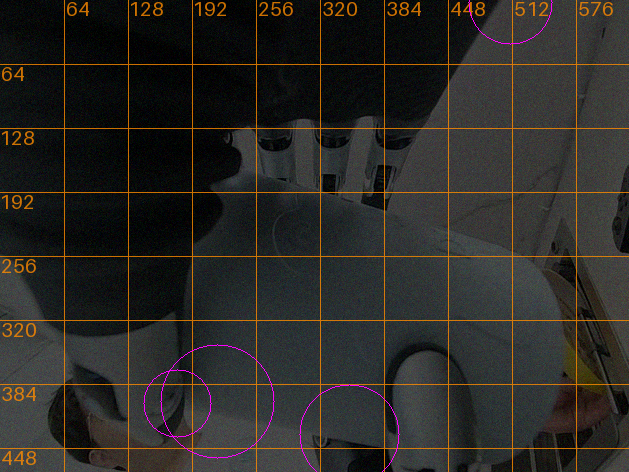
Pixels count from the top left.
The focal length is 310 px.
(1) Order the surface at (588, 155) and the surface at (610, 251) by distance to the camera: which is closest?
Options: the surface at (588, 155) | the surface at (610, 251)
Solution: the surface at (610, 251)
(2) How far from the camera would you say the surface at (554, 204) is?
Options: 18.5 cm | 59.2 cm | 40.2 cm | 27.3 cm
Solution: 59.2 cm
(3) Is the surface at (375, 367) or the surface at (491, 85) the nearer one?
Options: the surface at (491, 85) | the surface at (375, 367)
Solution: the surface at (375, 367)
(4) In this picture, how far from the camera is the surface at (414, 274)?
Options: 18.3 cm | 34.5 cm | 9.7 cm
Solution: 9.7 cm
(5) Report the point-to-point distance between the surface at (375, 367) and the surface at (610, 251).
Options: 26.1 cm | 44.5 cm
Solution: 44.5 cm
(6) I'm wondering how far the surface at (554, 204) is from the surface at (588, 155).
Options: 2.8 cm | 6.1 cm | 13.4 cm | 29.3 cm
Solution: 13.4 cm
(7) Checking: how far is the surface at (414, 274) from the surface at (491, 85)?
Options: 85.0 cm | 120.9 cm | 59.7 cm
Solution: 59.7 cm
